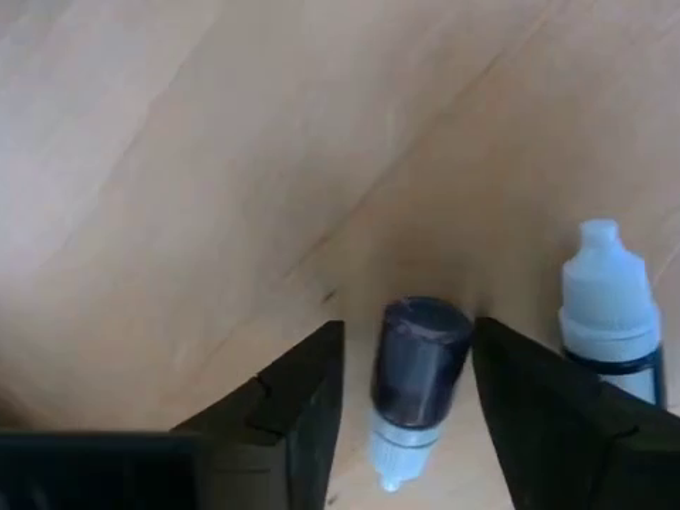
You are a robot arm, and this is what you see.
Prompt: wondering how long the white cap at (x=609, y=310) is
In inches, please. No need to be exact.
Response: 1 in

